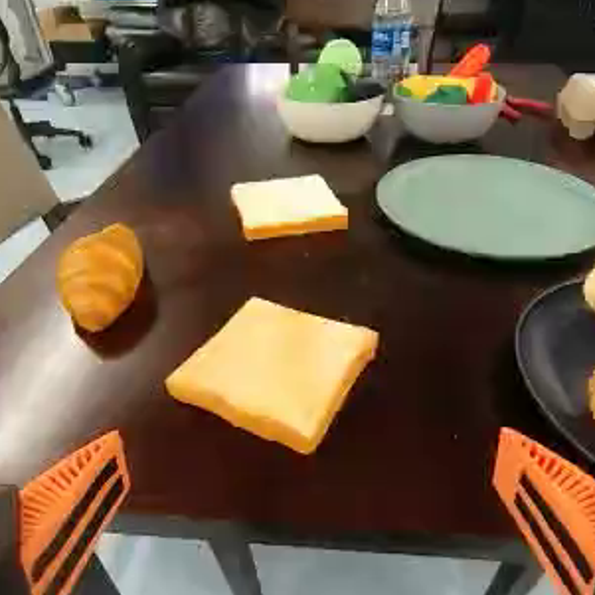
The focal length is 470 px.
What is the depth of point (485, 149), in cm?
69.9
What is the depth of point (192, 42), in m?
2.725
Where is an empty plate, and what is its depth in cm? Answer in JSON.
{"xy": [495, 206], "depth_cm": 53.9}
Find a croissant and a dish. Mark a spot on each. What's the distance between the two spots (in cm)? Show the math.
Croissant: at (101, 279), depth ≈ 37.8 cm
Dish: at (552, 368), depth ≈ 33.8 cm
Offset across the image ≈ 34.8 cm
Depth offset = 37.8 - 33.8 = 4.0 cm
Distance = √(offset across the image² + depth offset²) = √(34.8² + 4.0²) = 35.0 cm
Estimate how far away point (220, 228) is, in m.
0.515
